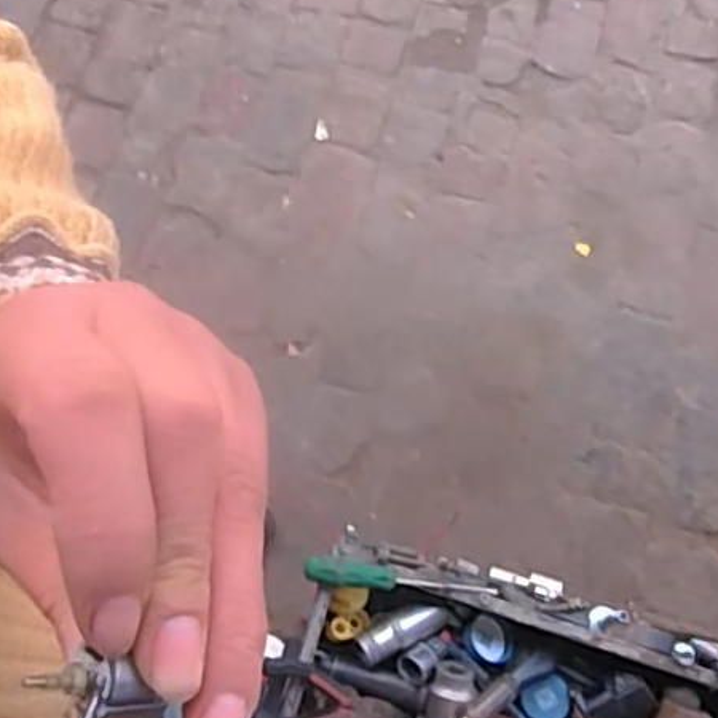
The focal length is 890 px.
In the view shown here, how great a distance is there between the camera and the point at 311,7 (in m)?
1.734

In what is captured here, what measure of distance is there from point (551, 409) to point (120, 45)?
1074mm

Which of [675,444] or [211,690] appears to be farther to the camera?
[675,444]

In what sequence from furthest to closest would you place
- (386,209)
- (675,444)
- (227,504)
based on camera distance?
(386,209) > (675,444) > (227,504)

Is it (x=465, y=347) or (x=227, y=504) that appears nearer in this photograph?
(x=227, y=504)

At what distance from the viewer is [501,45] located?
5.715 feet

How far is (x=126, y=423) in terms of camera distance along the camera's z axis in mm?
154

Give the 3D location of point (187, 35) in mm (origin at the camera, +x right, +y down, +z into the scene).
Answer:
(-338, -637, 1725)

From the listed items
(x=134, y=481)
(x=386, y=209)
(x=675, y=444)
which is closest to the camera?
(x=134, y=481)

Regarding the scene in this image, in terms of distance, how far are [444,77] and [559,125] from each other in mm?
236

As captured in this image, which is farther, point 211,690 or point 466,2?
point 466,2

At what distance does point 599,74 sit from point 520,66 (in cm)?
14.6

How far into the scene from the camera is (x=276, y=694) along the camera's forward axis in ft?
2.158

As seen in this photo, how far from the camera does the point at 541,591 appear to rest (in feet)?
2.317

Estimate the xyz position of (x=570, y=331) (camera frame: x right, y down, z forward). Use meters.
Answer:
(0.359, -0.048, 1.552)

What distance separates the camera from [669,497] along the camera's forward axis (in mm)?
1444

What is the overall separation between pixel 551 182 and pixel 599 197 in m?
0.089

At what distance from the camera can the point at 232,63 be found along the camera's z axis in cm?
172.9

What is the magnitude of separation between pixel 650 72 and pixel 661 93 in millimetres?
48

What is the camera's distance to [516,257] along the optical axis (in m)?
1.603

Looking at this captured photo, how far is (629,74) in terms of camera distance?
5.636ft

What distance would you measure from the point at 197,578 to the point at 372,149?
155.7 cm

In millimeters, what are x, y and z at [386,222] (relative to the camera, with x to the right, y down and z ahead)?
(50, -249, 1627)
